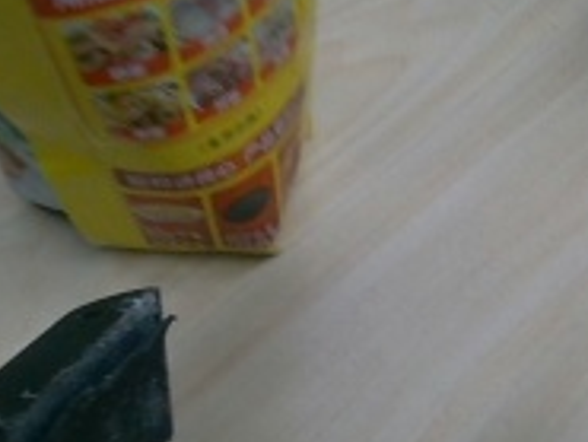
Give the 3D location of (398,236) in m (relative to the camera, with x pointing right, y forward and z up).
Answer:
(0.030, 0.192, -0.005)

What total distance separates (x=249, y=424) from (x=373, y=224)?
68 millimetres

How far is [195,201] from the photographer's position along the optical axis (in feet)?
0.509

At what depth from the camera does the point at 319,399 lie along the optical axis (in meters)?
0.161

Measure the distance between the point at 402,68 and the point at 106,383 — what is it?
0.608ft

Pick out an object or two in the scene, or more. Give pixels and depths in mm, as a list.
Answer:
- pouch (150, 55): 122 mm

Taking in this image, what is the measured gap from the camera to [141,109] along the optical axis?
13.0 cm

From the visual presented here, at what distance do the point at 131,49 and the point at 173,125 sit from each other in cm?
1.9

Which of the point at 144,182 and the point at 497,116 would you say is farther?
the point at 497,116

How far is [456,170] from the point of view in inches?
8.21

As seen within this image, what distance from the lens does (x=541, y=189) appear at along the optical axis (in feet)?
0.666

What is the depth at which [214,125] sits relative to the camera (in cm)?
14.0

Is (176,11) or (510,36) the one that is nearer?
(176,11)

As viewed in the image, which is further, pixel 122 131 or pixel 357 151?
pixel 357 151

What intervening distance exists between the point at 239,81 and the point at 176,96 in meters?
0.013

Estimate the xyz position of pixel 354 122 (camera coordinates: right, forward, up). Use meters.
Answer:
(0.020, 0.223, 0.031)

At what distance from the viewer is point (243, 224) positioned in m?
0.166

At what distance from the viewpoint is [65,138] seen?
140 mm
